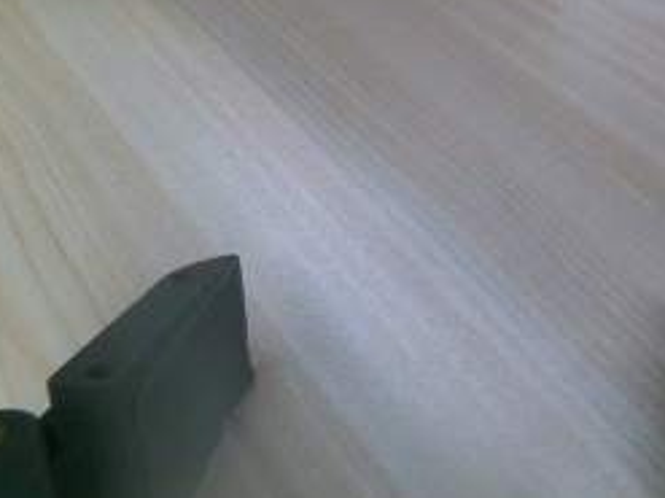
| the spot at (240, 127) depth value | 5.3 inches |
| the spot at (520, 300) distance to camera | 4.2 inches |
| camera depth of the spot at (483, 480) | 3.6 inches |
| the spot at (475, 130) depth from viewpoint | 5.0 inches |
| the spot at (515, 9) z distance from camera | 5.7 inches |
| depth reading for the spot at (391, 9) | 5.9 inches |
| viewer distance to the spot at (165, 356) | 2.8 inches |
